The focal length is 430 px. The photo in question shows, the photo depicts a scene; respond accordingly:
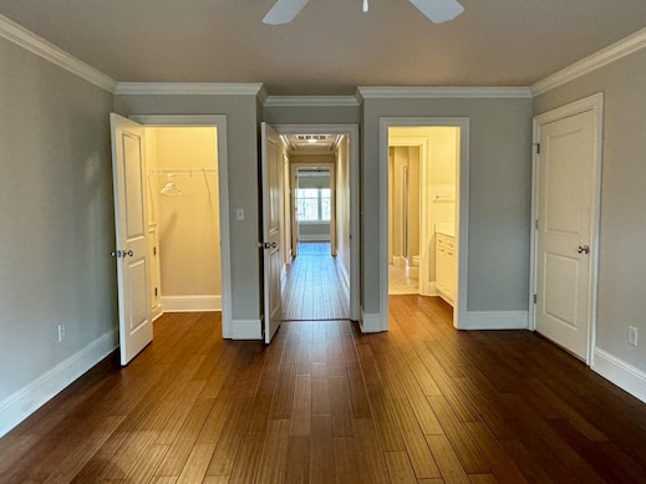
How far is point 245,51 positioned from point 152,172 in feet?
8.05

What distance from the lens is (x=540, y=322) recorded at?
408 centimetres

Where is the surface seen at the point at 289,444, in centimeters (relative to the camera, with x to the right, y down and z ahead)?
(-18, 109, 237)

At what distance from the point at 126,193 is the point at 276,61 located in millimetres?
1593

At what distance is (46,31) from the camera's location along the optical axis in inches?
105

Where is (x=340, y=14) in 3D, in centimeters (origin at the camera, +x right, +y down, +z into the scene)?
(10, -129, 242)

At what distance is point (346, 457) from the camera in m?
2.24

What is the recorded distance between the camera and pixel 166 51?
3045 mm

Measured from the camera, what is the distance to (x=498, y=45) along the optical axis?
9.45 feet

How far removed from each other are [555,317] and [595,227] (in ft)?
3.33

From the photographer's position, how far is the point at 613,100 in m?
2.99

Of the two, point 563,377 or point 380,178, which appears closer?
point 563,377

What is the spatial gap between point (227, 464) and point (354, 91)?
10.8ft

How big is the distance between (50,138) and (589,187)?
3.95 meters

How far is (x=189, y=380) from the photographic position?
3.25 m

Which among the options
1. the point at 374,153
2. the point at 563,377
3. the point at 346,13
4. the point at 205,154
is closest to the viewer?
the point at 346,13

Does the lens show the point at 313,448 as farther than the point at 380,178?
No

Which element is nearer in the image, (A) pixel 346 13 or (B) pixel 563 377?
(A) pixel 346 13

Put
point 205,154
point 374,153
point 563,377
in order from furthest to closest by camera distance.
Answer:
point 205,154 → point 374,153 → point 563,377

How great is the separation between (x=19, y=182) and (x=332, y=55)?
2186 millimetres

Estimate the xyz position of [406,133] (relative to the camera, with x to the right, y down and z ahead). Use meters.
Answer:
(1.08, -1.40, 5.53)

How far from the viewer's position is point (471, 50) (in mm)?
2975

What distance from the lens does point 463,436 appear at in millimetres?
2394
